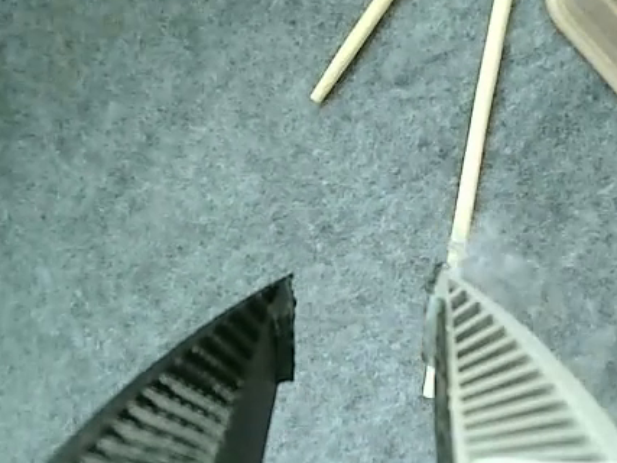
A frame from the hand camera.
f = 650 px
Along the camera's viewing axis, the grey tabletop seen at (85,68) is 0.242 metres out.
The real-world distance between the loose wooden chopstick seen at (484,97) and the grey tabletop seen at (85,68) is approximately 0.144 metres.
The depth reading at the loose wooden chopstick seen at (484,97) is 0.211 metres.
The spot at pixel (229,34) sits 0.229 metres from the camera.
